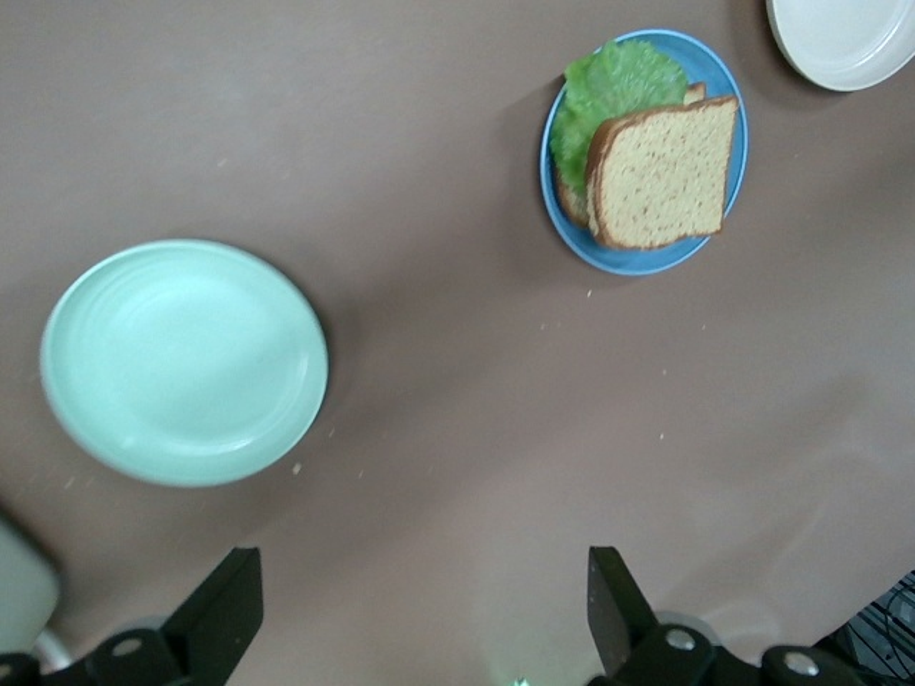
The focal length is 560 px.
If a pan meant to centre the sandwich went the right way but far too far, which edge of the view would the sandwich drift toward, right or left?
Answer: left
In a horizontally flipped print of this photo, which half, right or left, should you tell a friend to check for the part of the cream-white plate at pixel [844, 36]?
Answer: left
